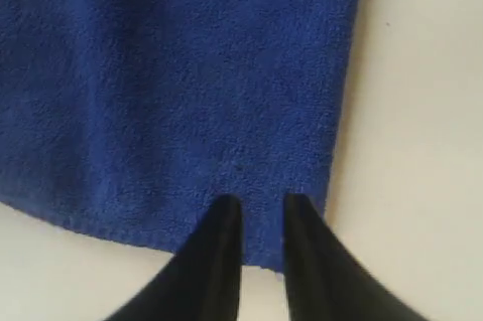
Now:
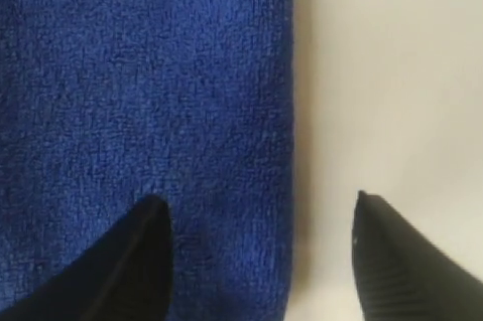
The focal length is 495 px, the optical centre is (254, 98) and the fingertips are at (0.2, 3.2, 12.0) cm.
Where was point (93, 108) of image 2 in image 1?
[205, 90]
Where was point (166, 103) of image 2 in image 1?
[254, 94]
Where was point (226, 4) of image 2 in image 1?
[307, 33]
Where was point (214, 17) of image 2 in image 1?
[297, 41]
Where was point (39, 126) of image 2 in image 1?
[168, 97]
